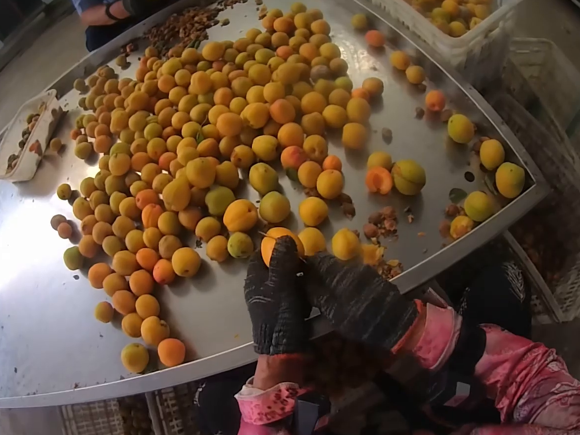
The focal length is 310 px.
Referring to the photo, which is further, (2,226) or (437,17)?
(2,226)

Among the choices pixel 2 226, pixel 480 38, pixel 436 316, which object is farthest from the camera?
pixel 2 226

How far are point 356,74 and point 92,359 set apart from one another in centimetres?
75.0

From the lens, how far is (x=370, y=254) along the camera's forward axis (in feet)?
1.366

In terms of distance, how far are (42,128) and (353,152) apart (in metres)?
0.847

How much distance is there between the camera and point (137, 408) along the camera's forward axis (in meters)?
0.698

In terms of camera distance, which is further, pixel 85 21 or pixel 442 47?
pixel 85 21

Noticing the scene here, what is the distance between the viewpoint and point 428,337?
0.850ft

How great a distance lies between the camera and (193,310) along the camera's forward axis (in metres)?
0.457

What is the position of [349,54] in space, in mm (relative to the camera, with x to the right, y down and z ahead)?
(139, -347, 580)

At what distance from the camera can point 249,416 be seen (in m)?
0.274

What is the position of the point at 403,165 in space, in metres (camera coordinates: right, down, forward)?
(0.169, -0.074, 0.422)

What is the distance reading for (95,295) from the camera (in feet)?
1.571

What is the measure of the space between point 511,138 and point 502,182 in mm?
86

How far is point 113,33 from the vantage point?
73.4cm

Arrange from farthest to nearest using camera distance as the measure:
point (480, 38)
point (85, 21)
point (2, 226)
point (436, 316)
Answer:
point (85, 21)
point (2, 226)
point (480, 38)
point (436, 316)

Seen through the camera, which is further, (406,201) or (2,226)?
(2,226)

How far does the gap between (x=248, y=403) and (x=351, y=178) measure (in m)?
0.395

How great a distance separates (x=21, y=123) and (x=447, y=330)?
123.3cm

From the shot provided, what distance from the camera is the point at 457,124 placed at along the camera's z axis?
44.3 cm

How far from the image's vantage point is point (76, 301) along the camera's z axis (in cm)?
48.0

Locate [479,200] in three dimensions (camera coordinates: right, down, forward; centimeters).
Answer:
(28.8, -2.3, 39.5)

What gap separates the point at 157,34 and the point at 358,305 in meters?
0.910
